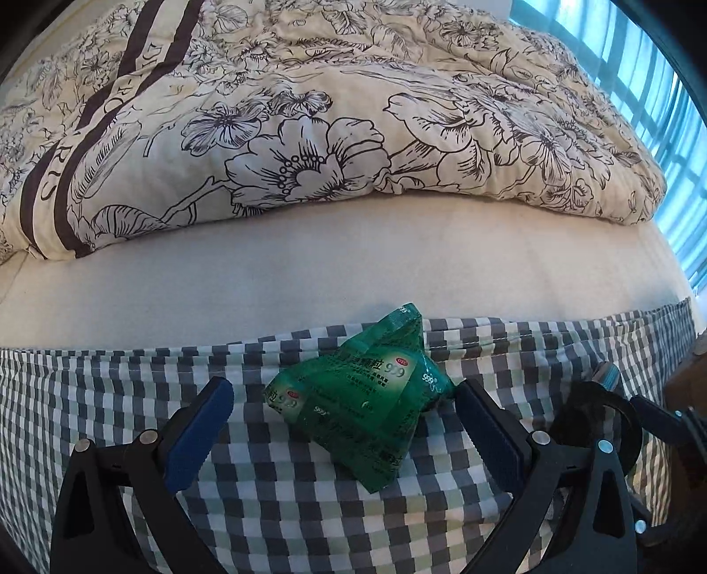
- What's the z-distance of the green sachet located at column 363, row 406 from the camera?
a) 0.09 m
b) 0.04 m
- a
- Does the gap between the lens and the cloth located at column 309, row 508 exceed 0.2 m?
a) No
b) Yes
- a
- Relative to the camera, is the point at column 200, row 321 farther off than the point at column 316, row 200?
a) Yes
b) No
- b
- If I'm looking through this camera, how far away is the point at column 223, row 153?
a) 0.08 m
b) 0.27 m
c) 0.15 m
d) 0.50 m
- c
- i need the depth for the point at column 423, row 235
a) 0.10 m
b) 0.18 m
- b
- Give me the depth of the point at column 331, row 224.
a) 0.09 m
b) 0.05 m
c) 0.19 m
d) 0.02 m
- c
